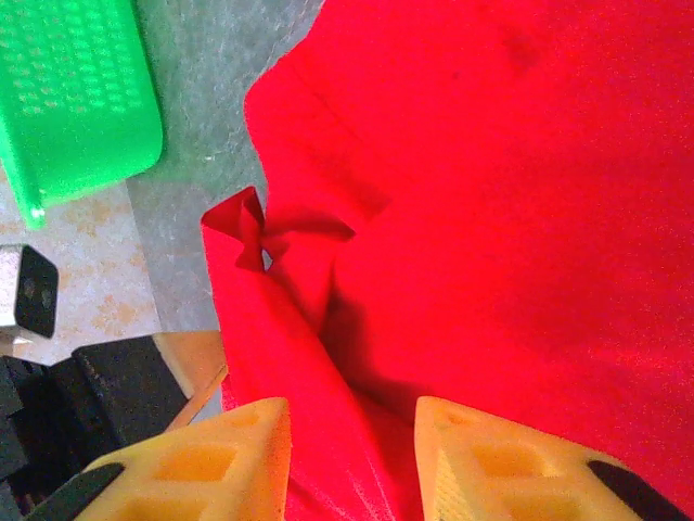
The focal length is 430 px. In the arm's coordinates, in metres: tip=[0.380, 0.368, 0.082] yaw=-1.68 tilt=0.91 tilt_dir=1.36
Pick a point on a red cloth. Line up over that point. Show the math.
Red cloth: at (475, 232)
Going straight down, the gripper lands at: (496, 337)
Error right in the picture ≈ -0.009 m
Error up in the picture ≈ 0.029 m
Picture right, in the arm's axes = (cos(yaw), sin(yaw)) = (cos(-1.68), sin(-1.68)) = (-0.109, -0.994)
Picture up, in the arm's axes = (-sin(yaw), cos(yaw)) = (0.994, -0.109)
Move = error right × picture right + error up × picture up = -0.009 × (-0.109, -0.994) + 0.029 × (0.994, -0.109) = (0.030, 0.006) m
Goal = tip + move = (0.380, 0.368) + (0.030, 0.006) = (0.410, 0.374) m
Length of the move = √(0.030² + 0.006²) = 0.031 m
Lined up before moving (within 0.02 m)? 0.031 ≥ 0.02, so no
